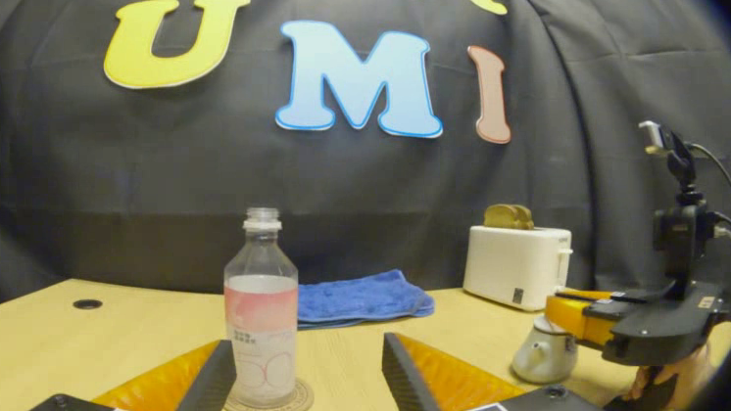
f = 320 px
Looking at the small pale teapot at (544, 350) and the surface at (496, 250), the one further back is the surface at (496, 250).
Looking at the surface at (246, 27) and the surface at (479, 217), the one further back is the surface at (479, 217).
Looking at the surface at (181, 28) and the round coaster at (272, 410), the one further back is the surface at (181, 28).
